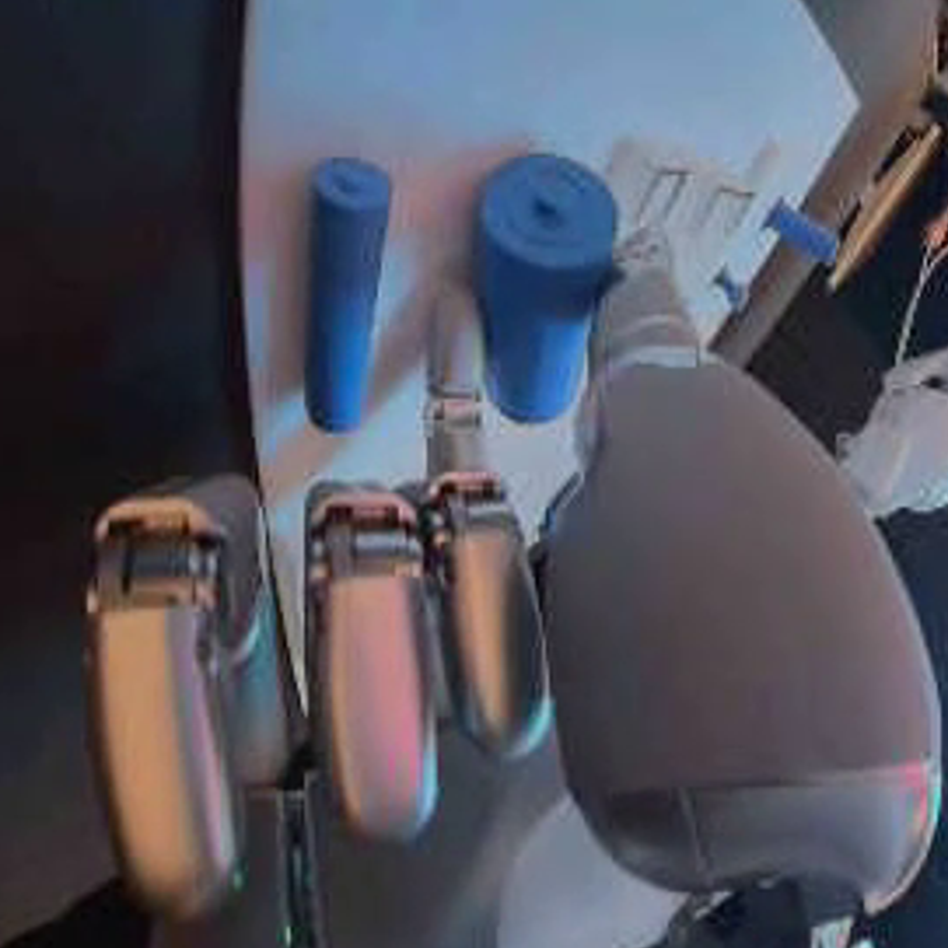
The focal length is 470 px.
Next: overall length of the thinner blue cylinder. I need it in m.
0.048
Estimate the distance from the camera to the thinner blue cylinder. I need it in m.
0.079
